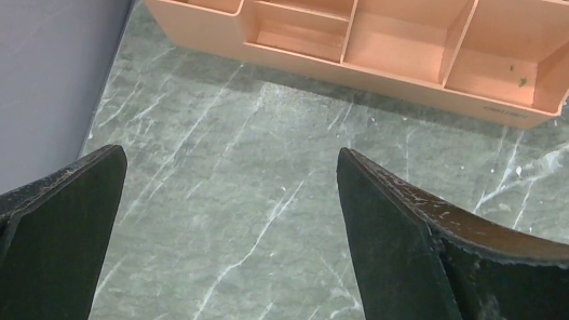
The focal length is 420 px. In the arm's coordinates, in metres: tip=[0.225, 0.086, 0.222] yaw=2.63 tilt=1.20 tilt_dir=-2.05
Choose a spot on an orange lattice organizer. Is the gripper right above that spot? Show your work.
Orange lattice organizer: at (366, 28)
Where the gripper would land: (276, 211)
Offset right in the image: about 0.081 m
Offset up in the image: about 0.148 m
Image right, in the arm's axes = (cos(yaw), sin(yaw)) = (cos(2.63), sin(2.63)) = (-0.872, 0.490)
Image up, in the arm's axes = (-sin(yaw), cos(yaw)) = (-0.490, -0.872)
Move = offset right * image right + offset up * image up = 0.081 * (-0.872, 0.490) + 0.148 * (-0.490, -0.872) = (-0.143, -0.089) m
Goal = tip + move = (0.225, 0.086) + (-0.143, -0.089) = (0.082, -0.003) m
Distance to move = sqrt((-0.143)^2 + (-0.089)^2) = 0.168 m
Lined up (within 0.02 m)? 0.168 >= 0.02, so no
